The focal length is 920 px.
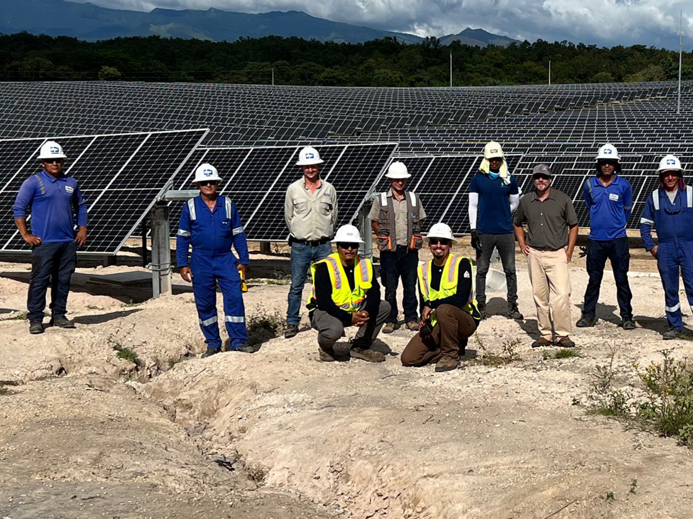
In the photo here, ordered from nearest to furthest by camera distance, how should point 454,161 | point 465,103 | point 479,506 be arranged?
point 479,506 < point 454,161 < point 465,103

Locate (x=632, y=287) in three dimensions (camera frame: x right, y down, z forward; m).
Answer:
(3.79, 0.37, 12.16)

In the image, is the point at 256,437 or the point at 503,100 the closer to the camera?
the point at 256,437

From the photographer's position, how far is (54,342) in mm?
8838

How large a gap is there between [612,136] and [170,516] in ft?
93.2

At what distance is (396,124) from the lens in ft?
126

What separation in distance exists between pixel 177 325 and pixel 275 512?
473 cm

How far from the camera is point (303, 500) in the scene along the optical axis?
18.4ft

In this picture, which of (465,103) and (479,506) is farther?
(465,103)

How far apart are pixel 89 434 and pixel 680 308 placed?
572 centimetres

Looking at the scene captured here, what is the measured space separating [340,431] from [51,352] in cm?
368

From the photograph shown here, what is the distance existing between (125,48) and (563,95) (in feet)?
135

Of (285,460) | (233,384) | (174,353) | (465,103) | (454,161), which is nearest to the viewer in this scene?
(285,460)

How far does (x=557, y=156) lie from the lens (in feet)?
72.5

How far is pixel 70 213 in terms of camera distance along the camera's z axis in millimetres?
9149

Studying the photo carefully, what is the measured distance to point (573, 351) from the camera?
27.5ft

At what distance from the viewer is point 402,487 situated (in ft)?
17.5

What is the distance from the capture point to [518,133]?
32847 mm

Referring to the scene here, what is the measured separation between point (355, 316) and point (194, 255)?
1.77 m

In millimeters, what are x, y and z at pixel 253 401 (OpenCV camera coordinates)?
(-720, 1107, 7223)

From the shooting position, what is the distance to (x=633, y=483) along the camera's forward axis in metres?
4.84

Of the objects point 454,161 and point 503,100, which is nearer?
point 454,161

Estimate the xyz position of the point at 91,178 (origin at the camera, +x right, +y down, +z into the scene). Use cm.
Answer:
(-346, -110, 1268)
